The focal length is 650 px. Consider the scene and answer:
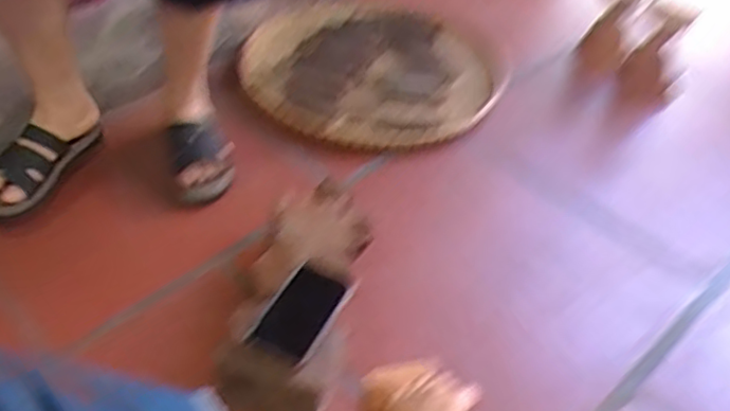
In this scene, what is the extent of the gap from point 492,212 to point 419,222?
143 mm

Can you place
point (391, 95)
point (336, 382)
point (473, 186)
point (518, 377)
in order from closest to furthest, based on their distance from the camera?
point (336, 382) → point (518, 377) → point (473, 186) → point (391, 95)

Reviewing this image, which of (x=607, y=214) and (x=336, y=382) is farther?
(x=607, y=214)

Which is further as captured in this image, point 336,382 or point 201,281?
point 201,281

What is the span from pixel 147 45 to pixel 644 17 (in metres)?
0.904

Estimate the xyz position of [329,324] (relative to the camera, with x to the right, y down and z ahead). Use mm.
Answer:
(-42, 140, 754)

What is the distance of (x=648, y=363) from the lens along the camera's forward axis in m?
0.883

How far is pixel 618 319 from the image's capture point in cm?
94.8

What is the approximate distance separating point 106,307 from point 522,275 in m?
0.624

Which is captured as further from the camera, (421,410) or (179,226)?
(179,226)

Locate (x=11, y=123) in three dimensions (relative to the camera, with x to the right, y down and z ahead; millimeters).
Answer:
(-524, -122, 928)

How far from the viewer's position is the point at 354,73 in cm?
126.3

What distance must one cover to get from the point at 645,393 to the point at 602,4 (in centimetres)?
78.7

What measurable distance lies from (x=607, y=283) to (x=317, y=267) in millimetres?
463

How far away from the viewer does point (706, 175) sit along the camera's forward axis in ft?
3.835

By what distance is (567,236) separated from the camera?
1.057 m

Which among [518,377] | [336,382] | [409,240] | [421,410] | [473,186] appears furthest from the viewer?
[473,186]

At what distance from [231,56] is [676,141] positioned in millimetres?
834

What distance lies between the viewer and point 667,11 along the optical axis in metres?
1.241

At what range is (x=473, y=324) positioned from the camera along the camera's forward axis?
901mm

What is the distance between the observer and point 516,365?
2.866 feet

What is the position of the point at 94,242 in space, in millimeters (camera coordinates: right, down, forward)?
(-404, 54, 937)

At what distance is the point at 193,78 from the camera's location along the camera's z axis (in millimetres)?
1010
